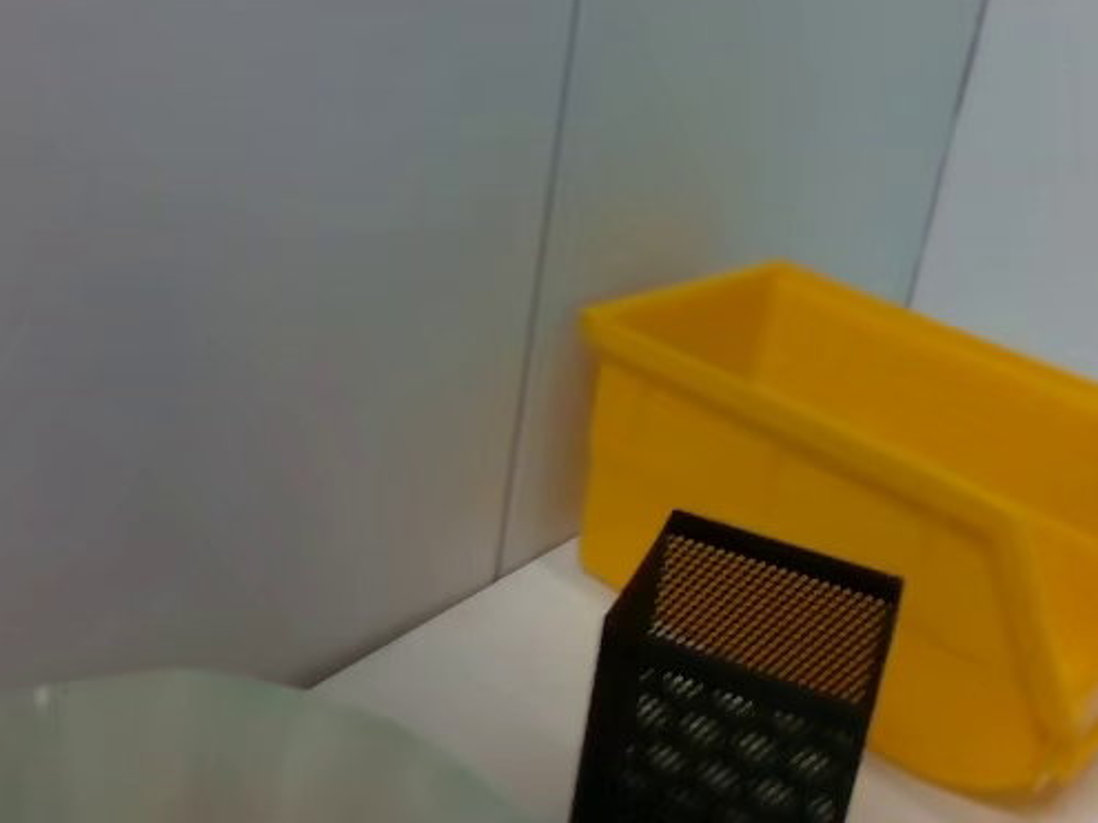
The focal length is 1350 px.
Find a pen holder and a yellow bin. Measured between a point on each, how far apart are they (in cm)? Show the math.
Pen holder: pixel (746, 677), depth ≈ 34.1 cm
Yellow bin: pixel (888, 511), depth ≈ 45.8 cm
Offset across the image ≈ 6.6 cm
Depth offset = 45.8 - 34.1 = 11.7 cm
Straight-line distance = √(offset across the image² + depth offset²) = √(6.6² + 11.7²) = 13.4 cm
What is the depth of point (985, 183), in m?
0.807
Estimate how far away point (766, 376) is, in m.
0.627
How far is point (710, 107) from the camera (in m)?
0.568
